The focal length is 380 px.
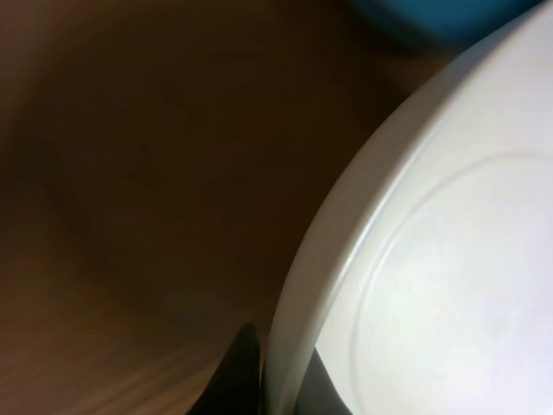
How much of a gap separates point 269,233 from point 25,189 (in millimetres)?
133

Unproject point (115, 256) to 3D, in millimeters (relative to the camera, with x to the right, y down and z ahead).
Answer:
(-87, 27, 200)

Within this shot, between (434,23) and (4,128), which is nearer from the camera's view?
(4,128)

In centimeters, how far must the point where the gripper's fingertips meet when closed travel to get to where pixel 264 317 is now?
11.7

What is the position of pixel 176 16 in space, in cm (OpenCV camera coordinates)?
(-5.5, -10.4, 20.1)

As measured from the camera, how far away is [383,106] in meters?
0.21

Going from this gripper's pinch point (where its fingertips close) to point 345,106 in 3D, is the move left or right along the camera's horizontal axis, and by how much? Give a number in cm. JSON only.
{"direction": "right", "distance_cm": 4.2}

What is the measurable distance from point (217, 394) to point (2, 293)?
19.0cm

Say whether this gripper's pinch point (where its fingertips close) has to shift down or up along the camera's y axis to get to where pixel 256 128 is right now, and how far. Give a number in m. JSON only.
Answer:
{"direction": "up", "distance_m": 0.078}

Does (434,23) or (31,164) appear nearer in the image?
(31,164)

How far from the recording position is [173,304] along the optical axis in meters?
0.20

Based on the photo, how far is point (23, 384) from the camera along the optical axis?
196 mm

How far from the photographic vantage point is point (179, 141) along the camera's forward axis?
20.3 centimetres

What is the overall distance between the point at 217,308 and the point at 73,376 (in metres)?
0.09

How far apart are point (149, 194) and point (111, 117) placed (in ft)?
0.15

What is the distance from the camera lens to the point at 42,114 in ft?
0.64

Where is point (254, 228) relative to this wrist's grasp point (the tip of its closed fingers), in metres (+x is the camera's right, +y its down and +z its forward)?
(-0.009, -0.023, 0.113)

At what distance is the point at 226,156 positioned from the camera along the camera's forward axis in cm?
20.5

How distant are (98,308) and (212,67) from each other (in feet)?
0.48

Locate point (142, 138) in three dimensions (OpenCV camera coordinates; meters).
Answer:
(-0.073, -0.037, 0.200)

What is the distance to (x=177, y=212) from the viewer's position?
0.666 ft

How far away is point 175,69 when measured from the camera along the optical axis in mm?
202

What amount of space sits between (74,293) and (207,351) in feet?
0.26

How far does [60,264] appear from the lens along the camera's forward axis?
197 mm
